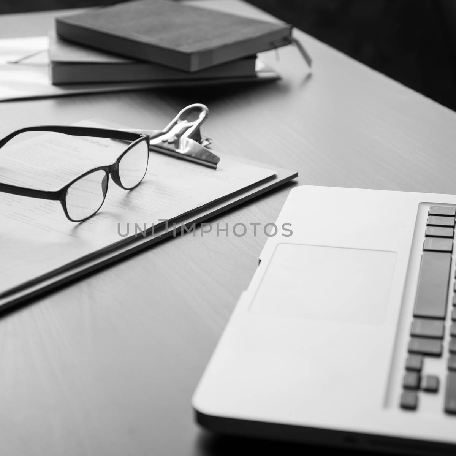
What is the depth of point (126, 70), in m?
1.023
